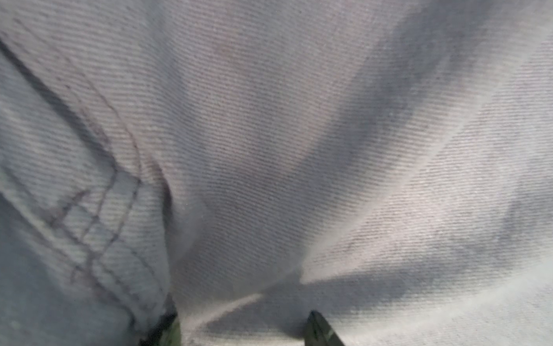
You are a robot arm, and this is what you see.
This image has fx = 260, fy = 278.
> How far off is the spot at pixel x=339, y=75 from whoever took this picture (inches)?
roughly 3.4 in
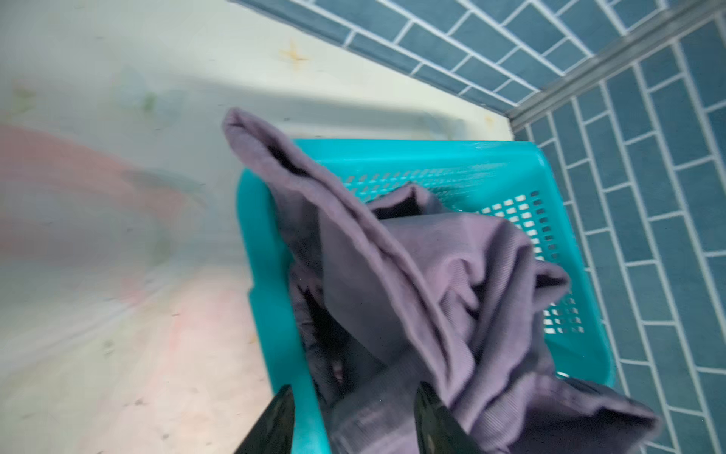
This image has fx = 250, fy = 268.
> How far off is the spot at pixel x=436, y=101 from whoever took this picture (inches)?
roughly 16.0 in
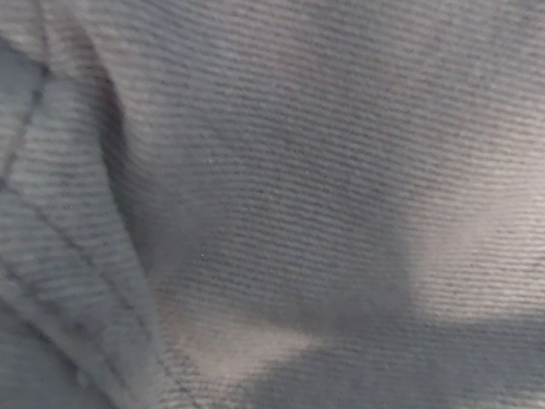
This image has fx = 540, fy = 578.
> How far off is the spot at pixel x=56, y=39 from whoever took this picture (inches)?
roughly 3.2 in
